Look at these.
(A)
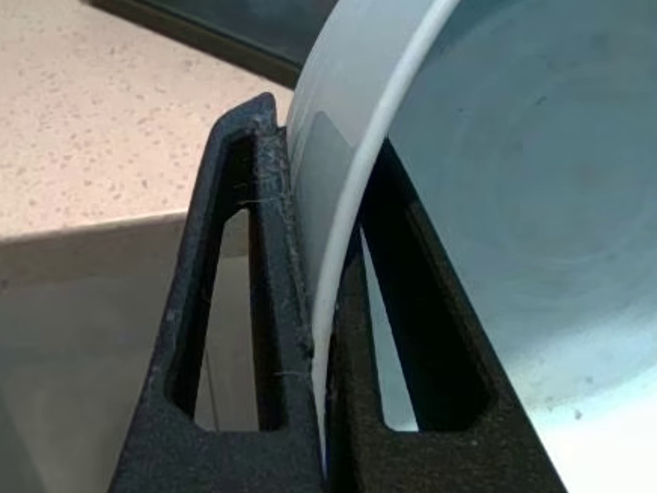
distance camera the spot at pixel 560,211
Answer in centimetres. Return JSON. {"result_cm": 22.6}
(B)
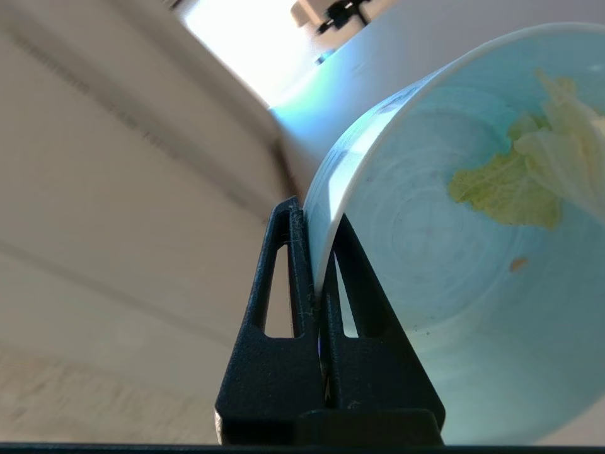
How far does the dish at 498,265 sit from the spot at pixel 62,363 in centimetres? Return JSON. {"result_cm": 21.8}
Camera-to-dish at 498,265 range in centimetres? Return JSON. {"result_cm": 19.6}
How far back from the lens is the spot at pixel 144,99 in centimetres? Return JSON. {"result_cm": 39.4}
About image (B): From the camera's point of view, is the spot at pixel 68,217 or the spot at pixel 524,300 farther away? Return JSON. {"result": "spot at pixel 68,217"}
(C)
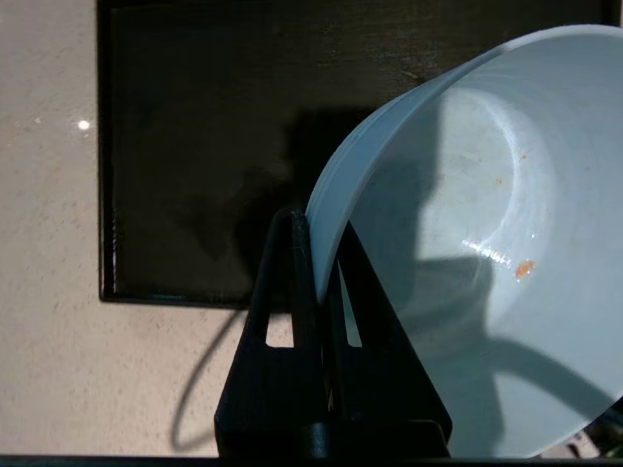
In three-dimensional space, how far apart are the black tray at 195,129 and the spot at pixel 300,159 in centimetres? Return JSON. {"result_cm": 8.9}
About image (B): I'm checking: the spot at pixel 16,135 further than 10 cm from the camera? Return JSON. {"result": true}
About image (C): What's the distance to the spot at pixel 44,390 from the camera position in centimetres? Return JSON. {"result_cm": 35.2}
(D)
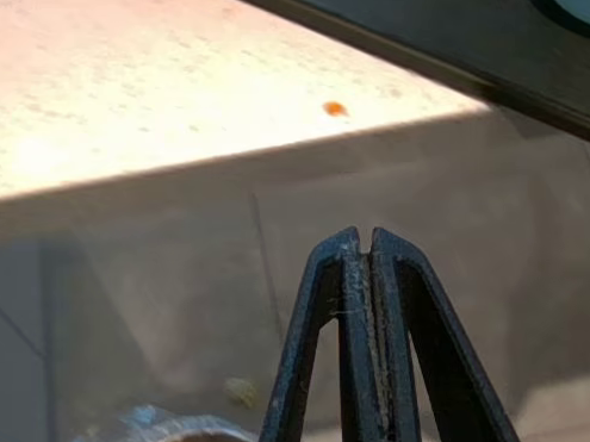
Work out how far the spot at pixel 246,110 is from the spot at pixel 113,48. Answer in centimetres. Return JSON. {"result_cm": 8.7}
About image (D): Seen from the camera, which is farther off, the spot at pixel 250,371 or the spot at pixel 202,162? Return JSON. {"result": "spot at pixel 250,371"}
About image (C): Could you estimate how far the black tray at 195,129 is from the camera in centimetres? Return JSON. {"result_cm": 33.1}
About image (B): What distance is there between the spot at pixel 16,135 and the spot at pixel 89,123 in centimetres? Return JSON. {"result_cm": 6.9}
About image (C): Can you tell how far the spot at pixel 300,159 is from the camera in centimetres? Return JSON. {"result_cm": 32.3}
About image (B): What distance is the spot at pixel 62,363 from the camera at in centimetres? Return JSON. {"result_cm": 19.7}
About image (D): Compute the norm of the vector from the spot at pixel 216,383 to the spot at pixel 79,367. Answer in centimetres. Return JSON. {"result_cm": 21.5}
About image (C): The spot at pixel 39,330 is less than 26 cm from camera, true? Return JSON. {"result": false}
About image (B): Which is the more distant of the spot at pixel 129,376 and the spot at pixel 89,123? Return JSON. {"result": "spot at pixel 89,123"}
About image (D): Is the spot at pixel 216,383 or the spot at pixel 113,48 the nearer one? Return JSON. {"result": "spot at pixel 113,48"}
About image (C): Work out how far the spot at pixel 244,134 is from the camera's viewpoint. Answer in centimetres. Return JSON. {"result_cm": 32.7}
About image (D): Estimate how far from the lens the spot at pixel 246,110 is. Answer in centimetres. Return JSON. {"result_cm": 41.2}
